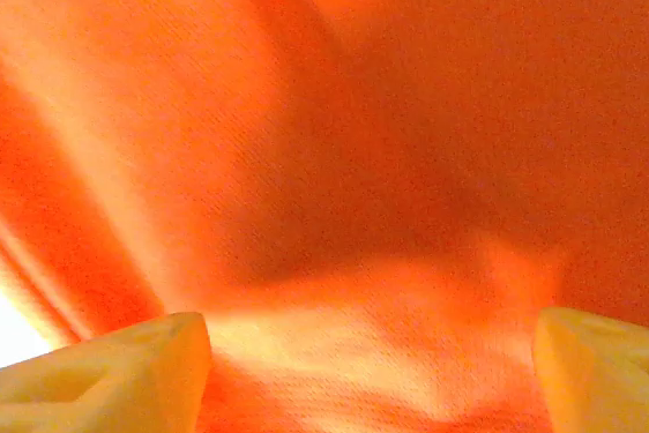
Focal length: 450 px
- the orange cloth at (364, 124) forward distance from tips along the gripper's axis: 0.026 m
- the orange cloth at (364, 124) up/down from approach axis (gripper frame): up by 0.036 m
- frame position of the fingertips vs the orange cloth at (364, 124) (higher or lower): lower
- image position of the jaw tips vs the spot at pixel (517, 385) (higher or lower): higher
